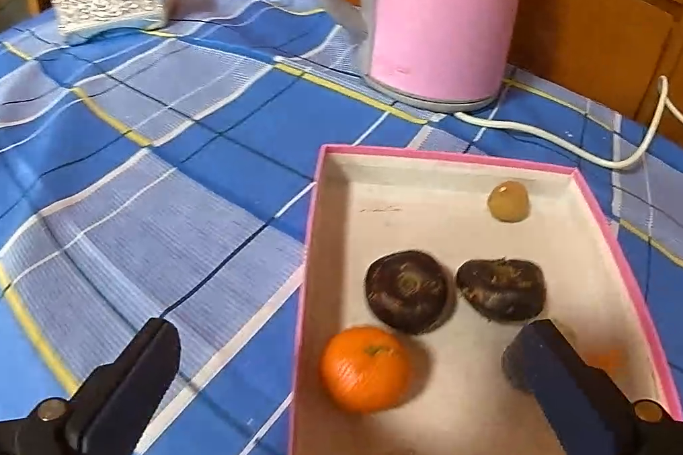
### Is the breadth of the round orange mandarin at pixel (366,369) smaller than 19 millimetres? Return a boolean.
False

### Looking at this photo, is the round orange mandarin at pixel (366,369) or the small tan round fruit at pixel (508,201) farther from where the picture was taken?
The small tan round fruit is deeper.

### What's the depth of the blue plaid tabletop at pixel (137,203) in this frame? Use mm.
Roughly 260 millimetres.

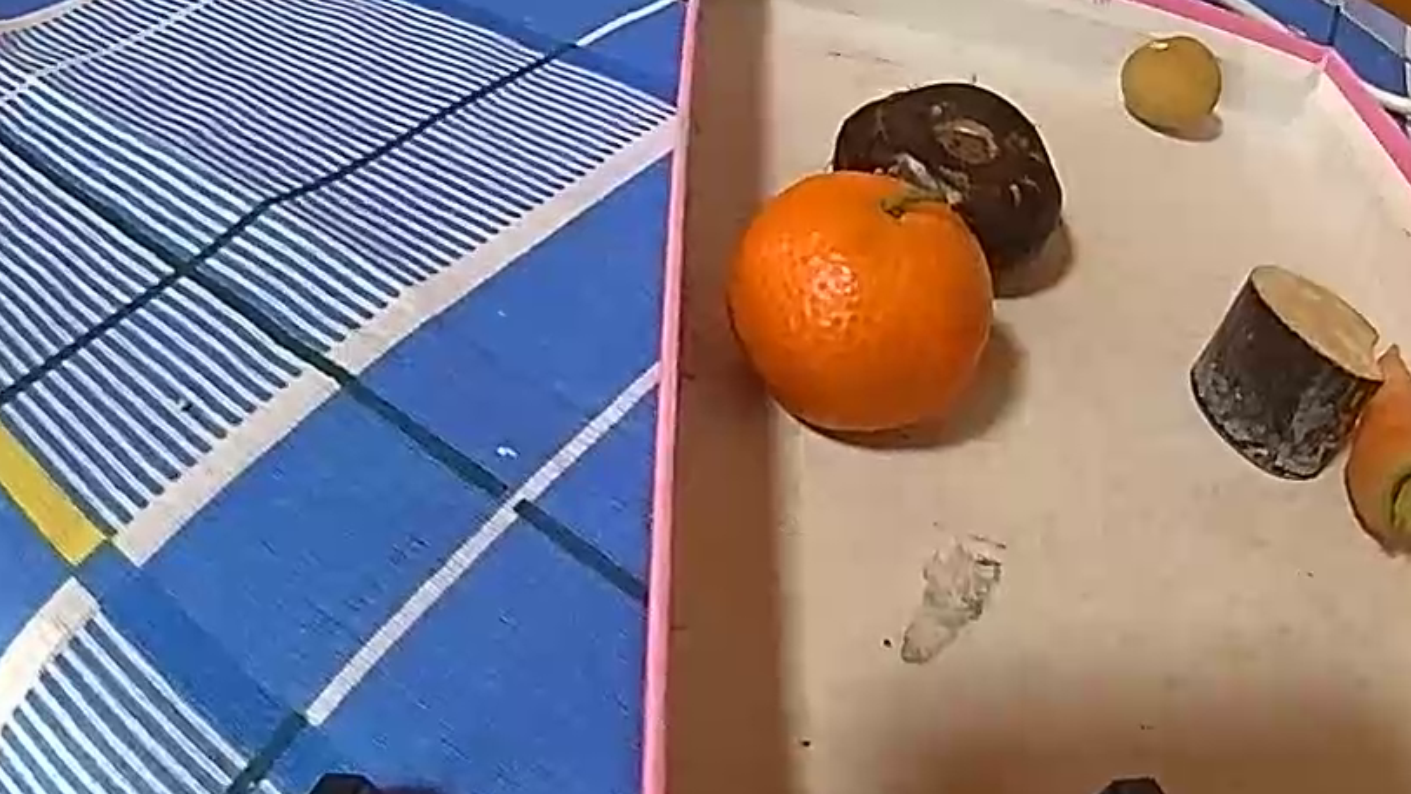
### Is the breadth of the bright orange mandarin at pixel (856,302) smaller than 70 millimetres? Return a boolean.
True

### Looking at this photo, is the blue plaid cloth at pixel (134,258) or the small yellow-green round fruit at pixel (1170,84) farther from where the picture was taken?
The small yellow-green round fruit is deeper.

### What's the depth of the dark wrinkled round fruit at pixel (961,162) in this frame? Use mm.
Roughly 183 millimetres.

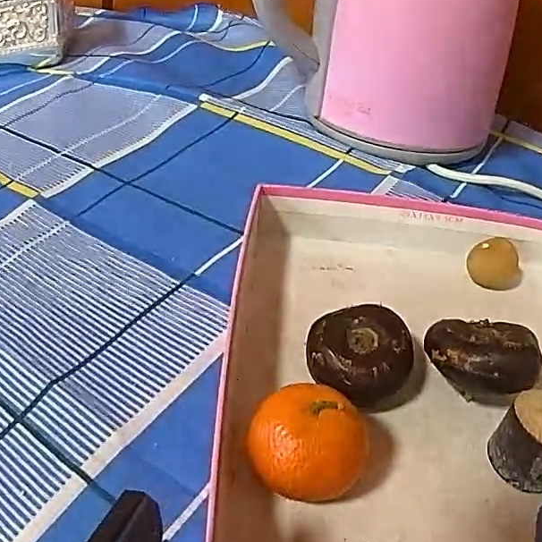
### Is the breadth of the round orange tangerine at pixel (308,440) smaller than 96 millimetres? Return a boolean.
True

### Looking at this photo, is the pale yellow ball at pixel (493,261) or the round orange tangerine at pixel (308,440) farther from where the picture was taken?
The pale yellow ball is deeper.

